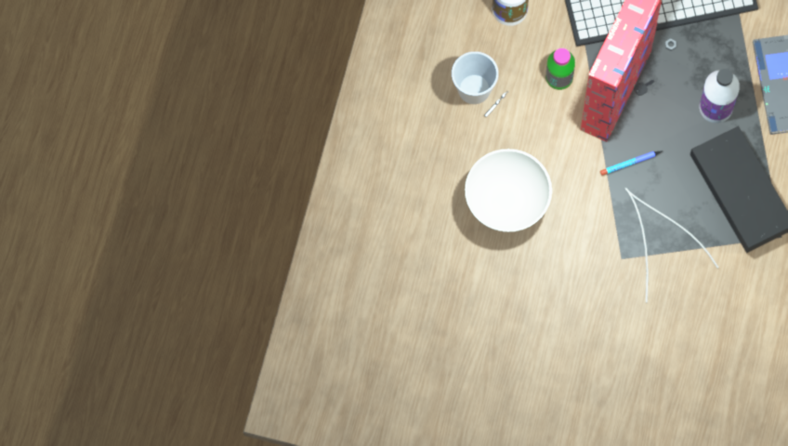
(1) How far would I have to move to get from point (x=635, y=79) to the pen at pixel (x=629, y=163) in a straight line in metres?
Solution: 0.16 metres
(2) Guess how far the bottle at pixel (x=719, y=96) is from the lens. Answer in metres.
Solution: 4.91 metres
(3) Depth of the pen at pixel (x=629, y=163) from the viewer in metres?
Solution: 5.00 metres
(4) So how far away from us is point (x=717, y=117) in this picture in metres?
Solution: 5.00 metres
(5) how far away is the box at pixel (x=619, y=66) from the camera in this shot
Answer in metres.
Solution: 4.75 metres
